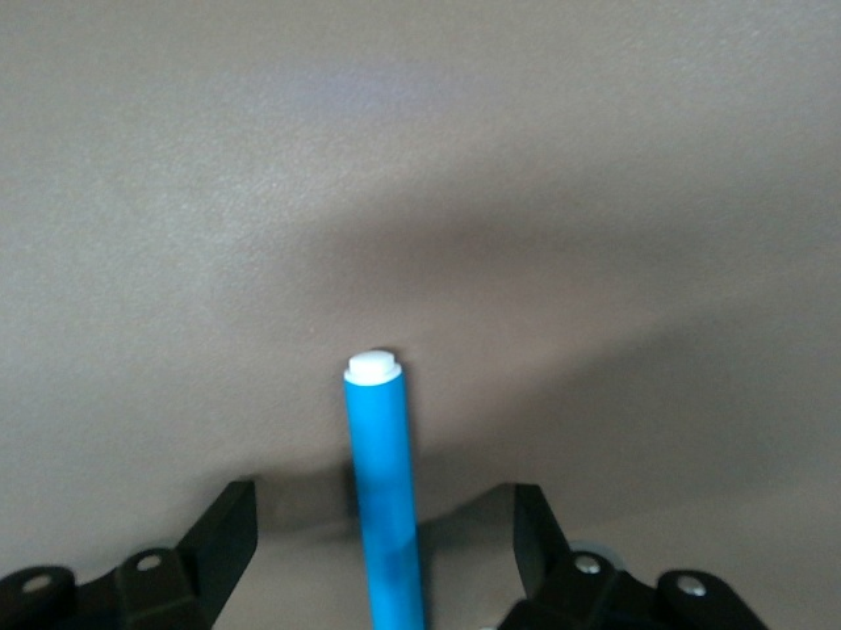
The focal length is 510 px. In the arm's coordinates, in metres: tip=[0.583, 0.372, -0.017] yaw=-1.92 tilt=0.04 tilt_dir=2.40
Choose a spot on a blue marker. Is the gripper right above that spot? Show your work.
Blue marker: at (386, 491)
Where the gripper would land: (390, 501)
Error right in the image ≈ 0.001 m
Error up in the image ≈ 0.015 m
Image right, in the arm's axes = (cos(yaw), sin(yaw)) = (cos(-1.92), sin(-1.92)) = (-0.342, -0.940)
Image up, in the arm's axes = (-sin(yaw), cos(yaw)) = (0.940, -0.342)
Move = error right × image right + error up × image up = 0.001 × (-0.342, -0.940) + 0.015 × (0.940, -0.342) = (0.014, -0.006) m
Goal = tip + move = (0.583, 0.372) + (0.014, -0.006) = (0.597, 0.366) m
Length of the move = √(0.014² + (-0.006)²) = 0.015 m
Lined up (within 0.02 m)? 0.015 < 0.02, so yes
